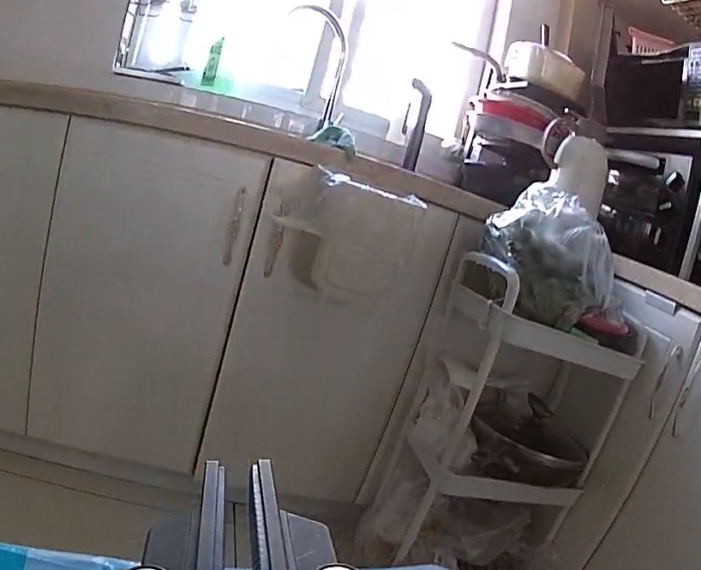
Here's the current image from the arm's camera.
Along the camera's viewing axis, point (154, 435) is 97 cm out.
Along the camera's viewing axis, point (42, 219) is 82 cm out.
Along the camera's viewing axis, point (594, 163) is 109 cm out.
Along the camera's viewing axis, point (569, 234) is 79 cm out.
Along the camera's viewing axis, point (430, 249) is 100 cm out.
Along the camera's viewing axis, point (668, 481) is 76 cm out.
